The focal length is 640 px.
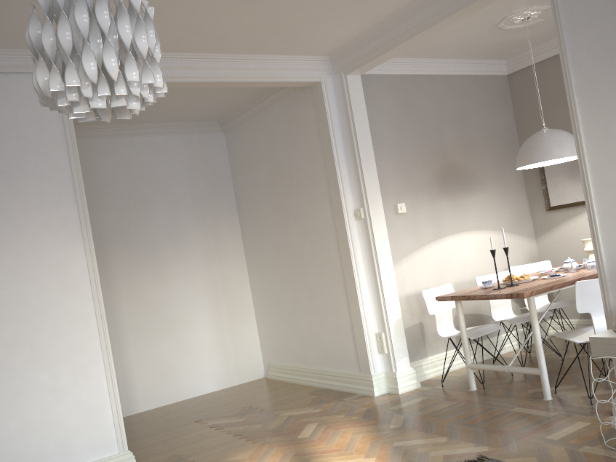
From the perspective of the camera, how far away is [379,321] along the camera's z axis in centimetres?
529

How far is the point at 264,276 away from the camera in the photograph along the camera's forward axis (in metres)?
6.64

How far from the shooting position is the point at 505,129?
21.0 feet

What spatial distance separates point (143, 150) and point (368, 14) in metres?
3.01

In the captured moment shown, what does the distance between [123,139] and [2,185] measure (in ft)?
8.25

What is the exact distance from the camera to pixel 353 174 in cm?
535

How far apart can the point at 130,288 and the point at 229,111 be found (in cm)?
202

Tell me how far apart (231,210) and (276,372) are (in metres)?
1.78

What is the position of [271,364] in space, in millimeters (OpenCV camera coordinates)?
(-380, 1399, 6720)

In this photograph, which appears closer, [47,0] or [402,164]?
[47,0]

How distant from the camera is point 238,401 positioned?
19.5ft

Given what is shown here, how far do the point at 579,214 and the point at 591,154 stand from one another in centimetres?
272

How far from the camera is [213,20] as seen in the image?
4.11 meters

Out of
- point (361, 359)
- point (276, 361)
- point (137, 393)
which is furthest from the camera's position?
point (276, 361)

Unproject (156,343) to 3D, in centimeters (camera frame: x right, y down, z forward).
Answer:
(-149, 111, 637)

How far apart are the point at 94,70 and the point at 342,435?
3241mm

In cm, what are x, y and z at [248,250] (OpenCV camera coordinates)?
(-63, 21, 688)

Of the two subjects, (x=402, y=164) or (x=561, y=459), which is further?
(x=402, y=164)

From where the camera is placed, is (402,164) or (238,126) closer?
(402,164)

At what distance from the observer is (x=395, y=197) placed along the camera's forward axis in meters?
5.58

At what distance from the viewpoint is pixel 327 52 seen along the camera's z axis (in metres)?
5.15

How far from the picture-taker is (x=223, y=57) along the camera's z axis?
4791mm

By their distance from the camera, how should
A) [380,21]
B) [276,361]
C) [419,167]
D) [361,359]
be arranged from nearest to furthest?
[380,21]
[361,359]
[419,167]
[276,361]
